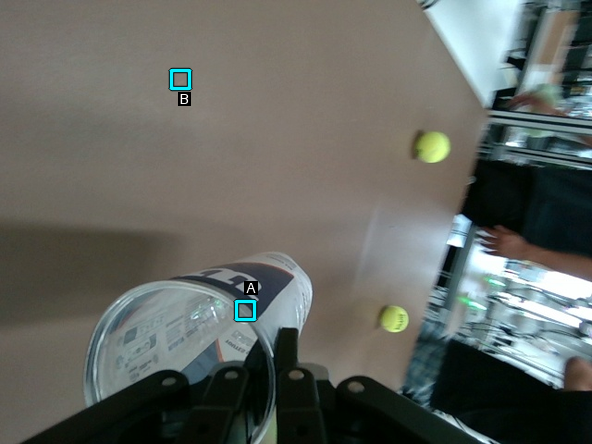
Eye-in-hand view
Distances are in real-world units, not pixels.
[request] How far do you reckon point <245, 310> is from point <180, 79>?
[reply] 25.2 cm.
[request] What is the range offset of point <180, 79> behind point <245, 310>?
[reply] 17.5 cm.
